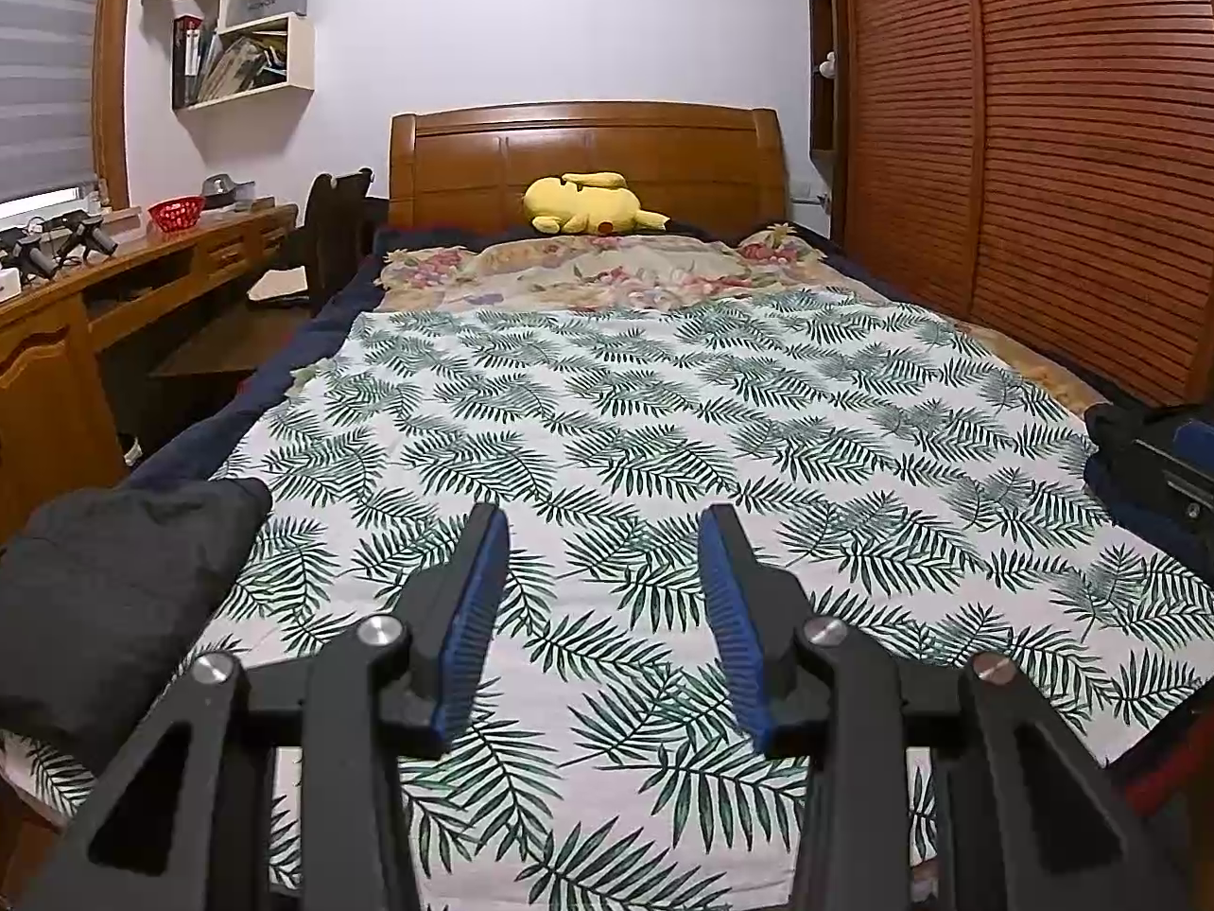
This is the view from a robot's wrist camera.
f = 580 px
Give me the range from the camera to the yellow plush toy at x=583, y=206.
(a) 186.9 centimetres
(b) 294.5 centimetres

a

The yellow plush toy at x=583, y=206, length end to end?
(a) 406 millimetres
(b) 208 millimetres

a

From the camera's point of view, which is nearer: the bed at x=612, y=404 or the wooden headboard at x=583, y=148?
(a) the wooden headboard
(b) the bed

b

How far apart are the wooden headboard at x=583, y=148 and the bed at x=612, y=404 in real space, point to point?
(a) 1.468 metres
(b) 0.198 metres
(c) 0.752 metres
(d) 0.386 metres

a

